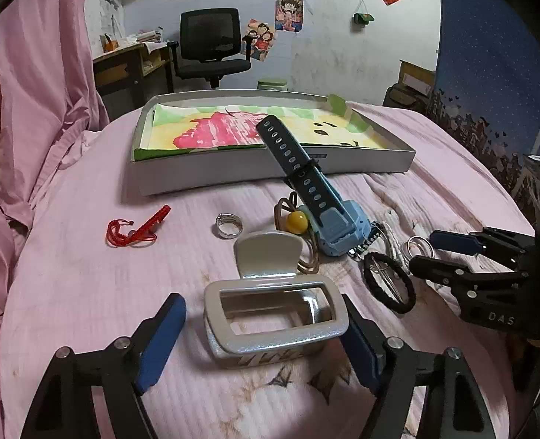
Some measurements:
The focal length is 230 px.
foreground pick, the spot at (x=174, y=303) vs the spot at (x=98, y=158): spot at (x=174, y=303)
camera-to-spot at (x=275, y=241) distance (centimetres): 10.2
blue watch pixel: (x=336, y=216)
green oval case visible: False.
shallow white box pixel: (x=262, y=171)
the office chair depth estimate (centimetres): 133.9
